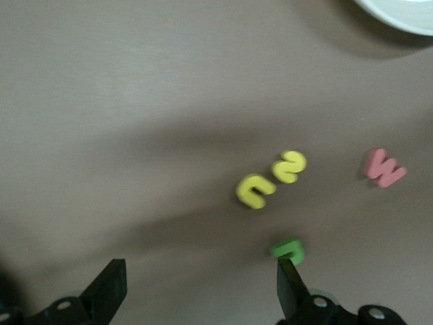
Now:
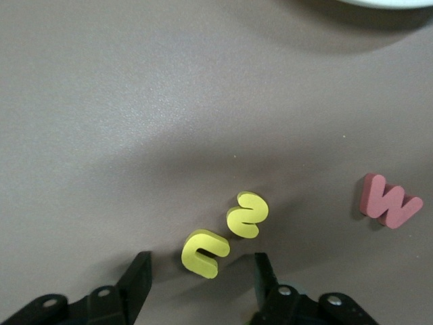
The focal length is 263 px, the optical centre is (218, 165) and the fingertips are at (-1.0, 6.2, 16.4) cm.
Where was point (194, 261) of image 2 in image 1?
[247, 195]
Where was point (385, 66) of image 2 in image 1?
[399, 71]
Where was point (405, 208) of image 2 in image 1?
[393, 174]
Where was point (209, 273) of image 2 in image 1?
[258, 205]
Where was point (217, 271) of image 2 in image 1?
[264, 203]
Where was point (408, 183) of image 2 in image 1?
[399, 157]
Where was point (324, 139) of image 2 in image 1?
[347, 119]
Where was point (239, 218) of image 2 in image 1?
[282, 168]
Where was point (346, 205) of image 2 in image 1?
[354, 168]
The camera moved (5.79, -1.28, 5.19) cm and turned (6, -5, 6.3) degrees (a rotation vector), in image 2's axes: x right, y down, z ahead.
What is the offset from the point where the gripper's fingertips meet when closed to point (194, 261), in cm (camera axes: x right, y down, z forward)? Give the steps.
Match in image 1: (247, 195)
Lens distortion: small
With the camera's turn undone = (247, 195) rotated by (-6, 5, -6.3) degrees = (276, 219)
Parallax in x = 276 - 194 = 82 px
Pixels from centre = 276 - 218 = 58 px
Depth = (focal length * move right - pixels from centre * move ahead) / parallax = (263 * 5.79 - 58 * 5.19) / 82 = (1522.77 - 301.02) / 82 = 1221.75 / 82 = 14.9 cm
Right of the camera = (x - centre x) * depth / focal length = (194 - 218) * 14.9 / 263 = -1.4 cm
Down from the camera = (y - centre y) * depth / focal length = (261 - 165) * 14.9 / 263 = 5.4 cm
From the fingertips = (right, down, depth) - fingertips = (-1.4, 5.4, 14.9) - (-1.0, 6.2, 16.4) = (-0.4, -0.8, -1.5) cm
Is that point where the fingertips would close? yes
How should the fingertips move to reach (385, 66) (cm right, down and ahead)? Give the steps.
Match in image 1: (399, 71)
Lens distortion: small
With the camera's turn undone = (399, 71) rotated by (-6, 5, -6.3) degrees = (417, 75)
Parallax in x = 417 - 385 = 32 px
Pixels from centre = 417 - 218 = 199 px
Depth = (focal length * move right - pixels from centre * move ahead) / parallax = (263 * 5.79 - 199 * 5.19) / 32 = (1522.77 - 1032.81) / 32 = 489.96 / 32 = 15.3 cm
Right of the camera: about 9.8 cm
Down from the camera: about -5.9 cm
From the fingertips = (right, down, depth) - fingertips = (9.8, -5.9, 15.3) - (-1.0, 6.2, 16.4) = (10.8, -12.1, -1.1) cm
Is that point where the fingertips would close? no
